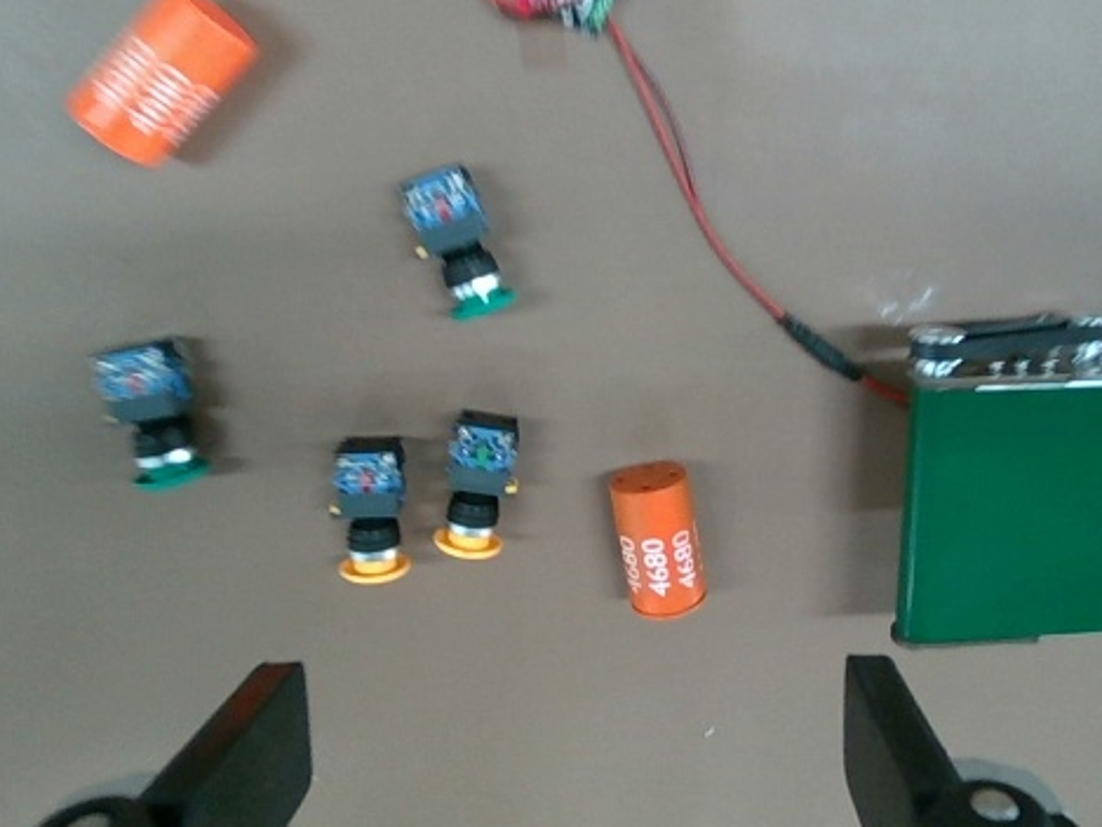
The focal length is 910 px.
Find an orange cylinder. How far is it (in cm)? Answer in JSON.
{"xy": [661, 560], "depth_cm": 50.9}
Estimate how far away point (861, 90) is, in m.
0.499
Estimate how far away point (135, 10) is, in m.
0.459
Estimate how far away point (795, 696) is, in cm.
58.9
